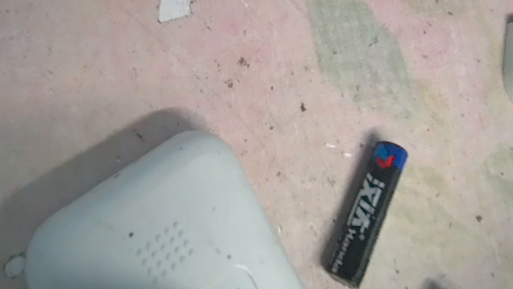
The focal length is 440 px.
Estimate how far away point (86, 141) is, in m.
0.11
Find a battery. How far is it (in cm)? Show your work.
Location: (357, 237)
Edges: (340, 281), (391, 143)
Size in pixels = √((391 - 340)² + (281 - 143)²) = 147 px
Physical size ≈ 4.2 cm
Distance = focal length × physical size / size in pixels = 440 × 4.2 / 147 = 12.6 cm
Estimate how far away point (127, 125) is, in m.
0.12
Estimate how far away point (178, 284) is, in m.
0.10
